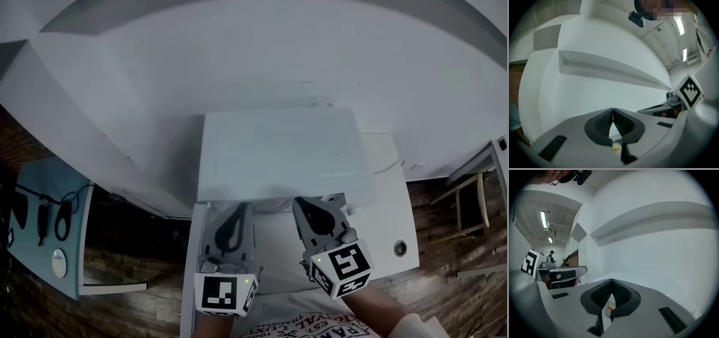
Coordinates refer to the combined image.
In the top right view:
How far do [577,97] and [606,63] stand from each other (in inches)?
16.75

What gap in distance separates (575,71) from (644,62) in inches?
35.16

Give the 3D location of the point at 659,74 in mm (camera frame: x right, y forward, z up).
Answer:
(1108, 937, 240)

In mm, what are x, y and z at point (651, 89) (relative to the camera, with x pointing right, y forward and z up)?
(792, 898, -111)

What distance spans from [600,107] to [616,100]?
17.6 cm

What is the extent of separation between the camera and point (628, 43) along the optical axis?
23.67 inches

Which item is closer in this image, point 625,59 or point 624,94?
point 625,59

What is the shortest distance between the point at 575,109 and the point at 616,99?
16.36 inches

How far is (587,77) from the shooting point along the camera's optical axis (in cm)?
44.8

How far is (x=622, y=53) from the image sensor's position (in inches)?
19.11

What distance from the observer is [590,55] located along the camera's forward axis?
14.37 inches

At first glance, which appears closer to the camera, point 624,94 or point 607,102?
point 607,102

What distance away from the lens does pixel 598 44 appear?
0.39 meters

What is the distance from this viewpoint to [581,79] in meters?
0.42

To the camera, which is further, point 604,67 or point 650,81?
point 650,81

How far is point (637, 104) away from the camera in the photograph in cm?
63.8

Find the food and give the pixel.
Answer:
(616,146)

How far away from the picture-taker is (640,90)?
727mm
